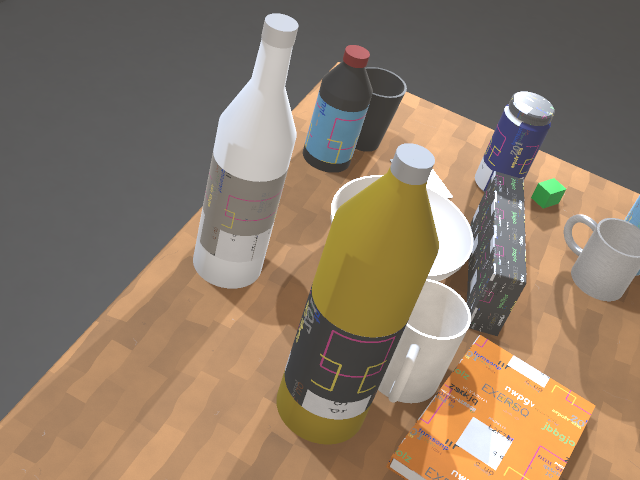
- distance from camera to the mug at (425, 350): 33 in
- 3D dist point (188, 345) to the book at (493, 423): 12 in
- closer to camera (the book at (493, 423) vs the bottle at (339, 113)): the book
